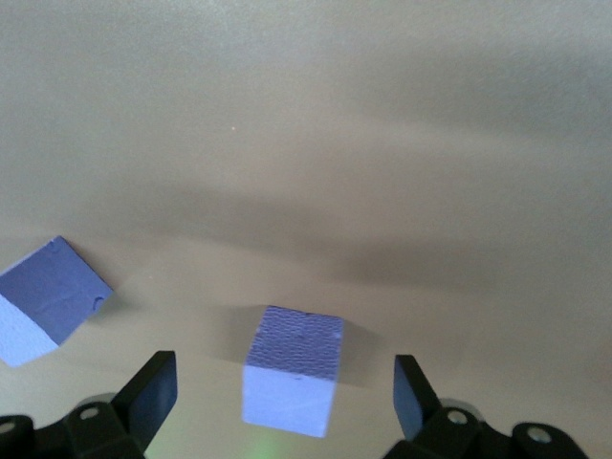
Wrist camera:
- distance camera to the purple cube at pixel 293,368: 0.233 metres
- camera-to-spot at pixel 166,214 distance: 0.255 metres
- the spot at pixel 186,19 z-depth: 0.193 metres
